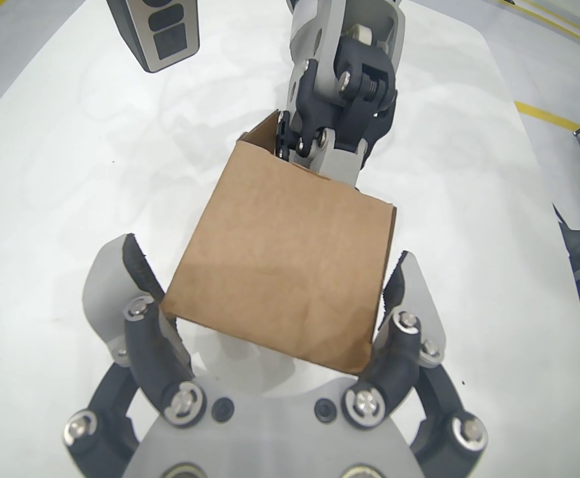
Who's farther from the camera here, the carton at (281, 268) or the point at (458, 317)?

point at (458, 317)

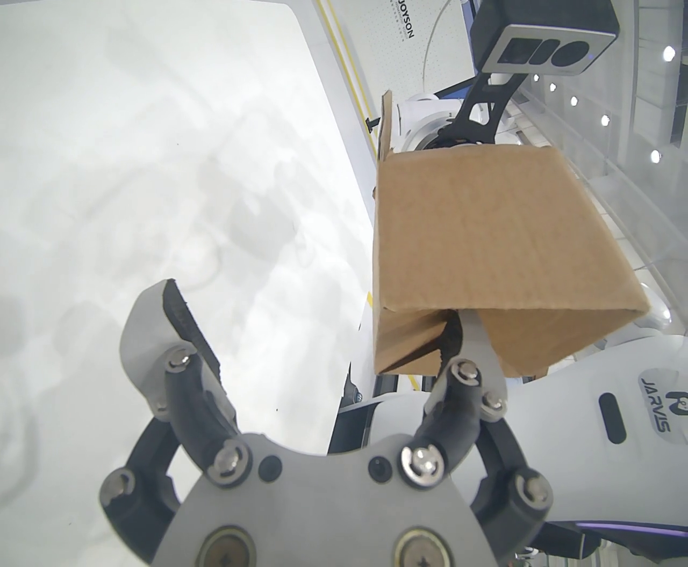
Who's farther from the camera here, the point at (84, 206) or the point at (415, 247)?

point at (84, 206)

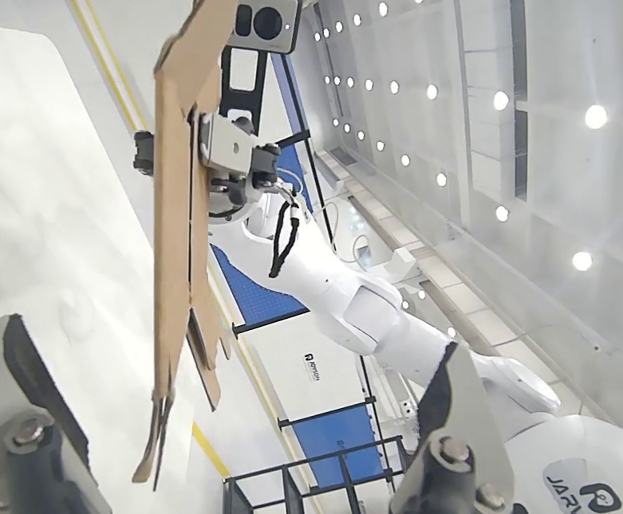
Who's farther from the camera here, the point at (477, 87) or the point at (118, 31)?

point at (477, 87)

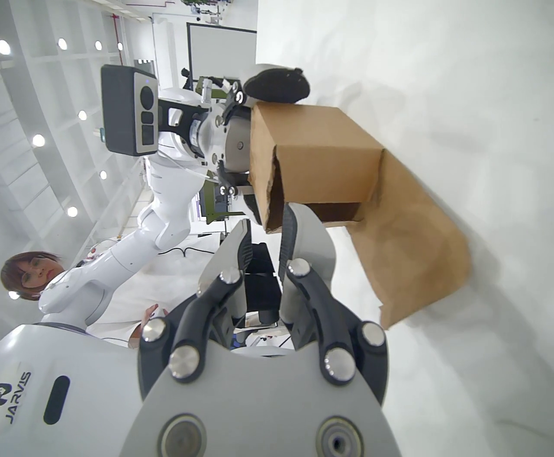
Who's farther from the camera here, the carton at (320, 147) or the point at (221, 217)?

point at (221, 217)

